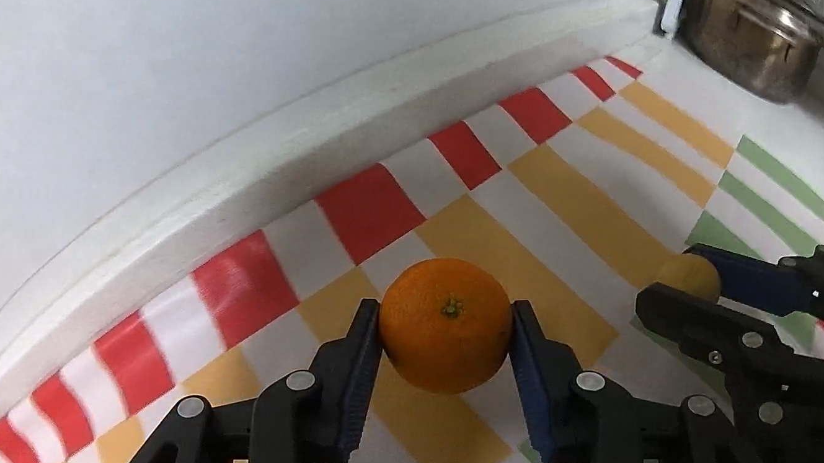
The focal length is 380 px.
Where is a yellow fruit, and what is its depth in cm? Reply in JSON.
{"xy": [688, 276], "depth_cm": 12.2}
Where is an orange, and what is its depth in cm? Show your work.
Pixel: (446, 325)
Edge pixels: (378, 326), (512, 326)
Size in the image = 512 − 378 = 134 px
Physical size ≈ 3.9 cm
Distance = focal length × physical size ÷ size in the image = 380 × 3.9 ÷ 134 = 11.1 cm
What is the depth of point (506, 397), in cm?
14.0
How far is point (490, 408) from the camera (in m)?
0.137
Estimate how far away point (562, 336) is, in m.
0.157
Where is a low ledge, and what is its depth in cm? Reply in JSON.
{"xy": [325, 114], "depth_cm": 17.8}
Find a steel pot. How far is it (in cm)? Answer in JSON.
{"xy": [753, 52], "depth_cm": 29.6}
